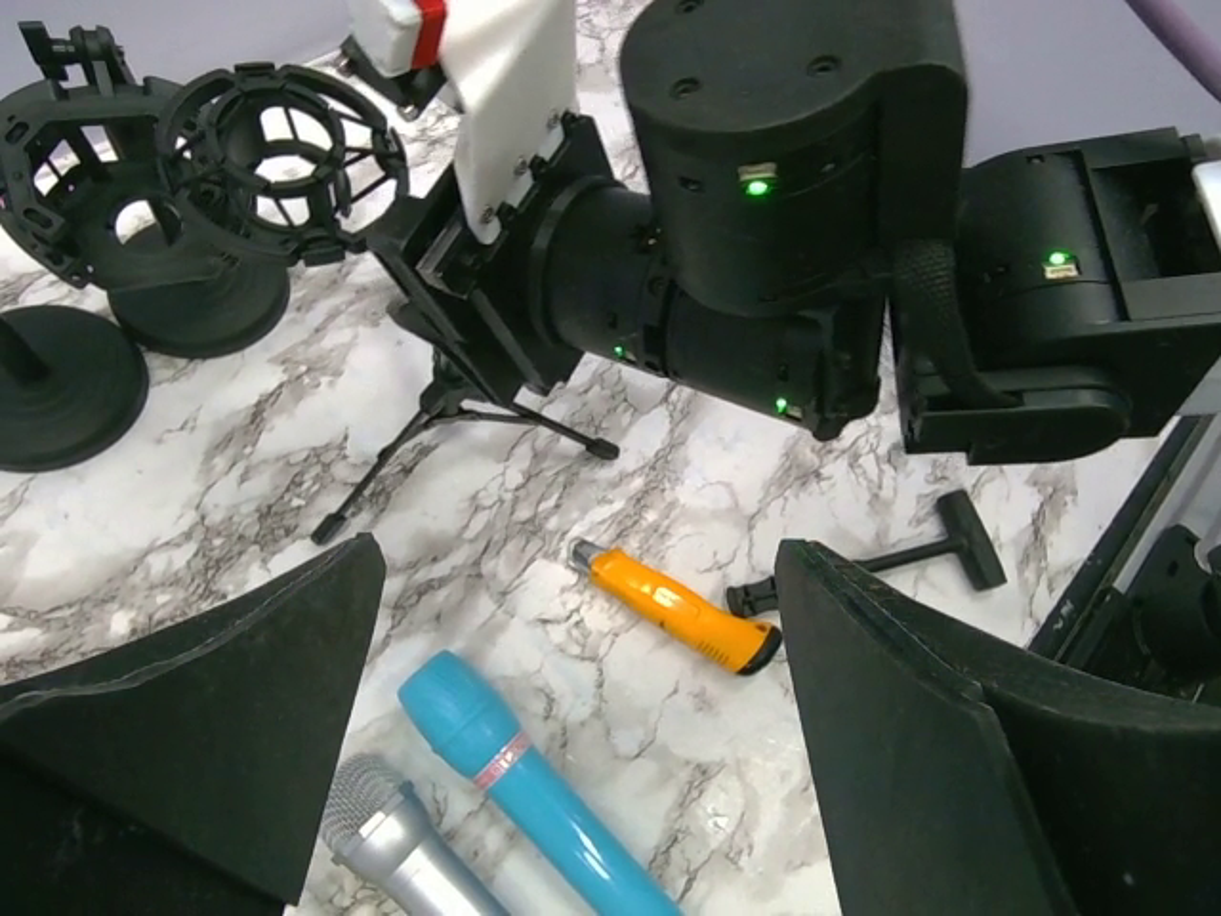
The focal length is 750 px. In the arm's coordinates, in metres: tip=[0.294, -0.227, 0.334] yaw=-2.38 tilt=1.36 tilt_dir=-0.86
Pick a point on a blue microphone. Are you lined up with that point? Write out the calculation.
Blue microphone: at (460, 714)
Going straight down, the gripper lands at: (500, 740)
Error right in the image: about -0.022 m
Error up in the image: about 0.012 m
Image right, in the arm's axes = (cos(yaw), sin(yaw)) = (cos(-2.38), sin(-2.38)) = (-0.724, -0.690)
Image up, in the arm's axes = (-sin(yaw), cos(yaw)) = (0.690, -0.724)
Move = error right * image right + error up * image up = -0.022 * (-0.724, -0.690) + 0.012 * (0.690, -0.724) = (0.024, 0.006) m
Target = tip + move = (0.294, -0.227) + (0.024, 0.006) = (0.318, -0.221) m
Length of the move = sqrt(0.024^2 + 0.006^2) = 0.025 m
Lined up (within 0.02 m)? 0.025 >= 0.02, so no
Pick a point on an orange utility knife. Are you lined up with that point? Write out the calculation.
Orange utility knife: at (739, 644)
Going straight down, the gripper lands at: (500, 740)
Error right in the image: about 0.141 m
Error up in the image: about 0.061 m
Image right, in the arm's axes = (cos(yaw), sin(yaw)) = (cos(-2.38), sin(-2.38)) = (-0.724, -0.690)
Image up, in the arm's axes = (-sin(yaw), cos(yaw)) = (0.690, -0.724)
Move = error right * image right + error up * image up = 0.141 * (-0.724, -0.690) + 0.061 * (0.690, -0.724) = (-0.060, -0.141) m
Target = tip + move = (0.294, -0.227) + (-0.060, -0.141) = (0.234, -0.368) m
Length of the move = sqrt((-0.060)^2 + (-0.141)^2) = 0.153 m
Lined up (within 0.02 m)? 0.153 >= 0.02, so no
